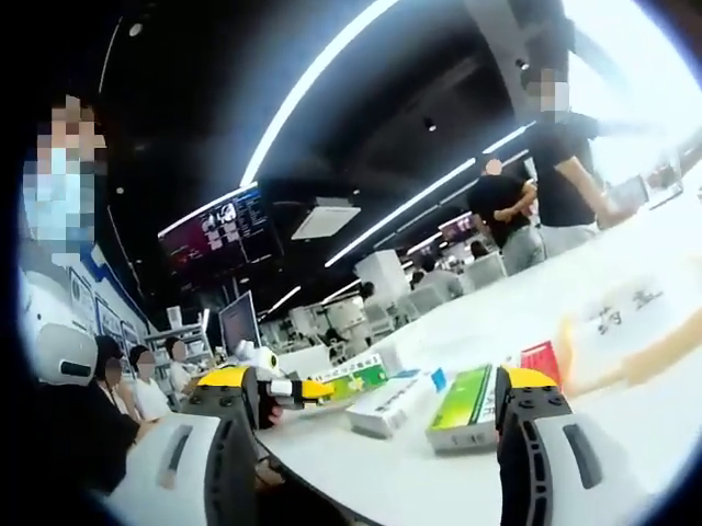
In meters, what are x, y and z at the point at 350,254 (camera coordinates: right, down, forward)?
(-0.488, -0.242, 4.907)

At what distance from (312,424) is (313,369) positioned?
1.82 m

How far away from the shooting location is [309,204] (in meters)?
3.27

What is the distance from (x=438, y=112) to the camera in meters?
2.57

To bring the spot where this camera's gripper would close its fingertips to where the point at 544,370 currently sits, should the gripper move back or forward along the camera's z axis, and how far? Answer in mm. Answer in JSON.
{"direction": "forward", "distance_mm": 31}

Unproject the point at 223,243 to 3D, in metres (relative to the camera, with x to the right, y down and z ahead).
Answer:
(-0.656, -0.098, 0.858)

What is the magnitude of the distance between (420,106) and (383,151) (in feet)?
2.80

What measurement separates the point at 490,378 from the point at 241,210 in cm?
101.2

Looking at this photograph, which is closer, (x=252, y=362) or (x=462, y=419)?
(x=462, y=419)

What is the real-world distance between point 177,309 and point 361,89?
410.9cm

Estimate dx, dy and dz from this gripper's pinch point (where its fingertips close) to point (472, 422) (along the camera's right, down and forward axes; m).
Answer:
(0.066, 0.068, 0.013)

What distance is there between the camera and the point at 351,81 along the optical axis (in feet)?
5.82

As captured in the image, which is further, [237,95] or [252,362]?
[237,95]

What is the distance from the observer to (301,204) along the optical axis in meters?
3.29

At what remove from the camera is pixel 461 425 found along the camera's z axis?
0.14 meters

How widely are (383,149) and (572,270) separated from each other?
9.810ft

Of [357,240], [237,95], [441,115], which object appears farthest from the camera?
[357,240]

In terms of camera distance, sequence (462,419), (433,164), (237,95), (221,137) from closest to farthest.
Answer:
(462,419), (237,95), (221,137), (433,164)

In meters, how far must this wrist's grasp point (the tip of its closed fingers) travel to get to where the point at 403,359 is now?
0.30

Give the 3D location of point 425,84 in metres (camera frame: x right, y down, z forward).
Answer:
(0.602, -2.127, 2.063)

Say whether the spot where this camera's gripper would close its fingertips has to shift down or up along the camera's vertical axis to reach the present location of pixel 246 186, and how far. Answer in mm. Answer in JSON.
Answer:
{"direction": "up", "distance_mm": 397}

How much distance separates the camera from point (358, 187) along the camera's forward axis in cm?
352.9

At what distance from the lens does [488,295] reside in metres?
0.86

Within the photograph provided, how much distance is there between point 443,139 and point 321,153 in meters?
1.92

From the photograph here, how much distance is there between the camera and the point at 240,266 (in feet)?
2.96

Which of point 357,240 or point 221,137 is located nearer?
point 221,137

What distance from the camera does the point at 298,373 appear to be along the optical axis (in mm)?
1858
